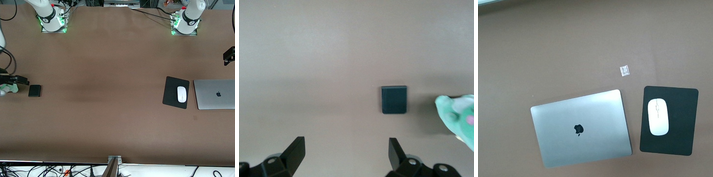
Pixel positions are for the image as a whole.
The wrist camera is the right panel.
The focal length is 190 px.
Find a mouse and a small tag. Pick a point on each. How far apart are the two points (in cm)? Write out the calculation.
Mouse: at (658, 116), depth ≈ 57.3 cm
Small tag: at (624, 70), depth ≈ 57.8 cm
Gap across the image ≈ 17.4 cm
Depth gap = 57.8 - 57.3 = 0.5 cm
Total distance = √(gap across the image² + depth gap²) = √(17.4² + 0.5²) = 17.4 cm
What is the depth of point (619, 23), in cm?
56.3
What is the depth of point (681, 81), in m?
0.563
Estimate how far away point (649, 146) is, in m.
0.596
